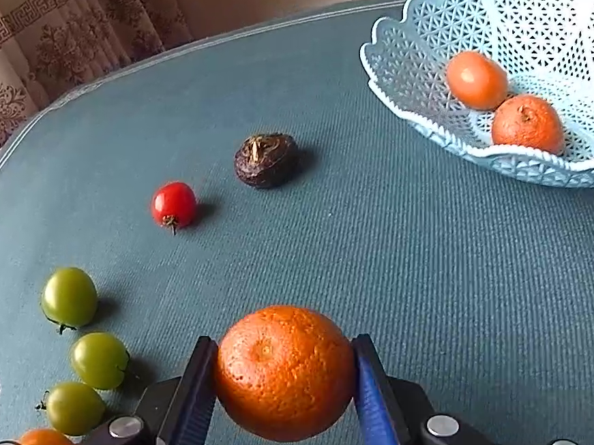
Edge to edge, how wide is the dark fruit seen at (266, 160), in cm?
Approximately 3.9 cm.
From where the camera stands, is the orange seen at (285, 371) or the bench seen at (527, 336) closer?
The orange.
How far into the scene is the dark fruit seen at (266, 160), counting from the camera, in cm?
Approximately 24.4 cm.
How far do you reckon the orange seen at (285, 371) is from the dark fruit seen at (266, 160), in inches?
Approximately 6.4 in.
